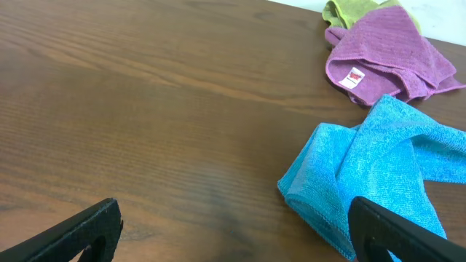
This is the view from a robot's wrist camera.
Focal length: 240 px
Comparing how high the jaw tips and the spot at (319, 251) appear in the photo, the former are higher.
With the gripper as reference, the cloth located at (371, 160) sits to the right.
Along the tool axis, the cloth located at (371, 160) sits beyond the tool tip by 11.5cm.
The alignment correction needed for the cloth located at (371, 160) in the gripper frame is 12.9cm right and 4.4cm down.
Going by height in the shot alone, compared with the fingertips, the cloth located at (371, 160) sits higher.
